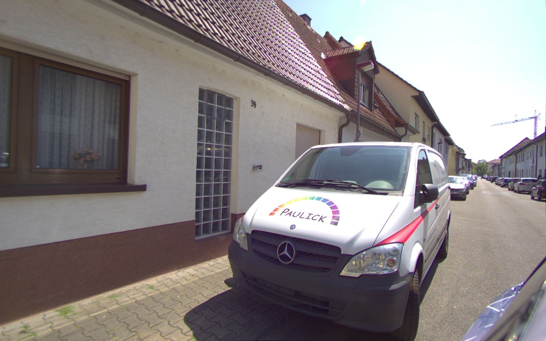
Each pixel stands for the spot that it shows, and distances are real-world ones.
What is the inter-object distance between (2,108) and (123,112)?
111 centimetres

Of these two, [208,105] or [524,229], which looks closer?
[208,105]

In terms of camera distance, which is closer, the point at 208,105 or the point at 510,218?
the point at 208,105

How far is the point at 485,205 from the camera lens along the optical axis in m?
14.0

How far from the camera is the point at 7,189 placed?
2519 mm

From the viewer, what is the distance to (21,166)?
8.96 ft

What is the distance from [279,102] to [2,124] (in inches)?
169

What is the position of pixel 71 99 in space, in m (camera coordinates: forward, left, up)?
(3.32, 2.33, 0.77)

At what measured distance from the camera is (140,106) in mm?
3471

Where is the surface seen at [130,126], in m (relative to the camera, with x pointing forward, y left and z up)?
(3.52, 1.72, 0.49)

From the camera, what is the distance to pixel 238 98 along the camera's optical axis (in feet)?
16.2

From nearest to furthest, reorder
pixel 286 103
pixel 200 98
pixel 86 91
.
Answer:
pixel 86 91, pixel 200 98, pixel 286 103

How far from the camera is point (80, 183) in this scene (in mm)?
3137

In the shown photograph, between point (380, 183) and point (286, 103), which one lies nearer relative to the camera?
point (380, 183)

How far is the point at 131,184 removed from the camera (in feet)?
11.4

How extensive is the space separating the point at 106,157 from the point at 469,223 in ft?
32.1

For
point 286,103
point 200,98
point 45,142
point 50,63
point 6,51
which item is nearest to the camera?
point 6,51

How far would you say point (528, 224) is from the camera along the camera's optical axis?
8.73m

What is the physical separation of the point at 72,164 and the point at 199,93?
1.87 metres

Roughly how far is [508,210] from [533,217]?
1905 millimetres

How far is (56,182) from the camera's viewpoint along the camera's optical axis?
2.97 metres

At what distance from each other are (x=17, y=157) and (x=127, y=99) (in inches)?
50.2

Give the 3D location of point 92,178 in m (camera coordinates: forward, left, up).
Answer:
(3.24, 2.03, -0.12)
